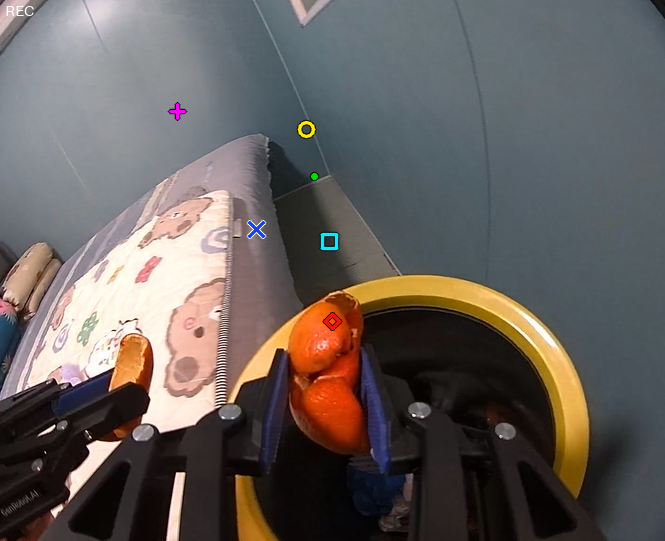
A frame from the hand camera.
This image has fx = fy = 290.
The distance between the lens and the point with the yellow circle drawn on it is 157 cm.
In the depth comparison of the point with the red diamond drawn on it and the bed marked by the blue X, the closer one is the point with the red diamond drawn on it.
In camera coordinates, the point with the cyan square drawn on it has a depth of 128 cm.
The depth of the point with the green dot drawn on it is 177 cm.
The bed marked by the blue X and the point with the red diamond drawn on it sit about 56 cm from each other.
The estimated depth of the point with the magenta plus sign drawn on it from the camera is 129 cm.
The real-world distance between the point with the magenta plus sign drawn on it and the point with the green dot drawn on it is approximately 95 cm.
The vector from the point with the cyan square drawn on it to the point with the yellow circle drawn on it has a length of 78 cm.
